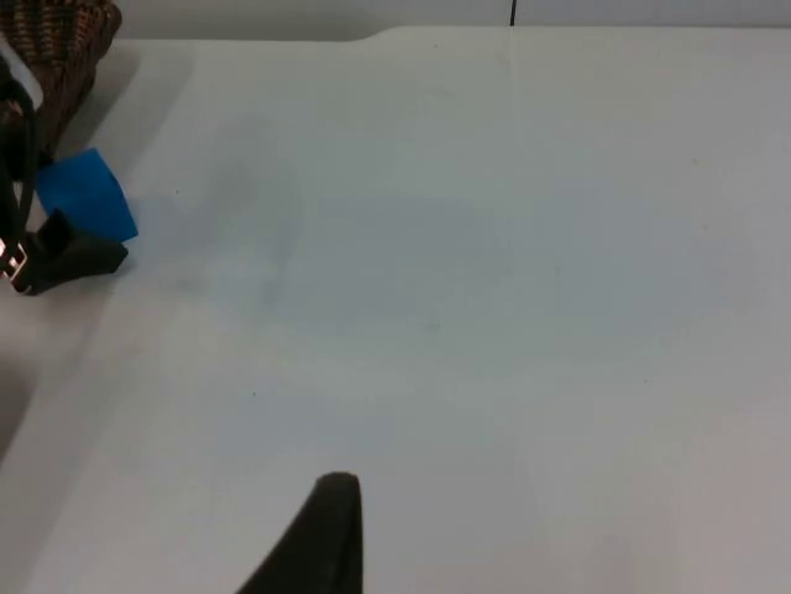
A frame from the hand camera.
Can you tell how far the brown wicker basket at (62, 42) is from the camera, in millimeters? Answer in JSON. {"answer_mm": 658}
